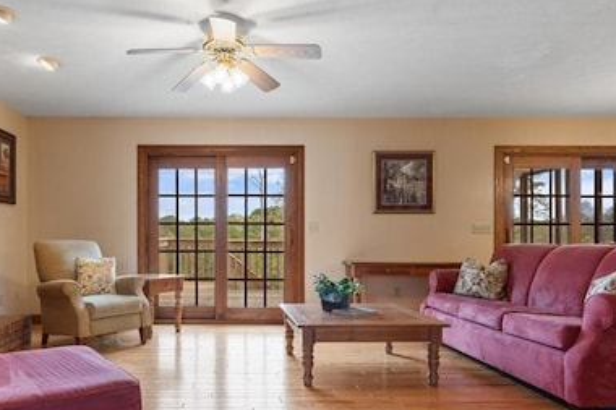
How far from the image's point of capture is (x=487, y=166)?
593 centimetres

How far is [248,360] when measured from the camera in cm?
364

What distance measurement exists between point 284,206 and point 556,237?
10.7 feet

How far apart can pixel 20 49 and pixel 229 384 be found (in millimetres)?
2891

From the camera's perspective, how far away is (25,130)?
491 cm

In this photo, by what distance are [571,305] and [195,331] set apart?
330 cm

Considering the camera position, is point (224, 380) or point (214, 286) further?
point (214, 286)

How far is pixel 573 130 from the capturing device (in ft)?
20.0

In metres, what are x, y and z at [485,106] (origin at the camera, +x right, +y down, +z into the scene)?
(1.83, -1.03, 5.47)

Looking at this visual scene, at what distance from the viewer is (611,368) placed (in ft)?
9.16

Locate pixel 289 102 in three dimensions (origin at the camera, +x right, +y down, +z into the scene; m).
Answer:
(-0.23, -1.05, 4.95)

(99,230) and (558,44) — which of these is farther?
(99,230)

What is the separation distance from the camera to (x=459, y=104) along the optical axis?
17.6ft

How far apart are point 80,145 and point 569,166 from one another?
5.73 meters

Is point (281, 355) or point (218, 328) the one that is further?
point (218, 328)

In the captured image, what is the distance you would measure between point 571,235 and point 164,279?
4752mm

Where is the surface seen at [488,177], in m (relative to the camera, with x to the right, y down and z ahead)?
(2.04, -0.29, 5.91)

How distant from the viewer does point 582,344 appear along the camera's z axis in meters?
2.81

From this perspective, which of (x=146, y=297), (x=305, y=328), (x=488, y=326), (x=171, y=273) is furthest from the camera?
(x=171, y=273)

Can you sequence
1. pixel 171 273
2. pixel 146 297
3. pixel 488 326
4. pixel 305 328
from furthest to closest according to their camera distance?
pixel 171 273, pixel 146 297, pixel 488 326, pixel 305 328

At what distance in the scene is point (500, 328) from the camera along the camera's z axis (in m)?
3.49

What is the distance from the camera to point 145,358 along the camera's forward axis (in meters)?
3.56

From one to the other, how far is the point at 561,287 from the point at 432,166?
7.70ft
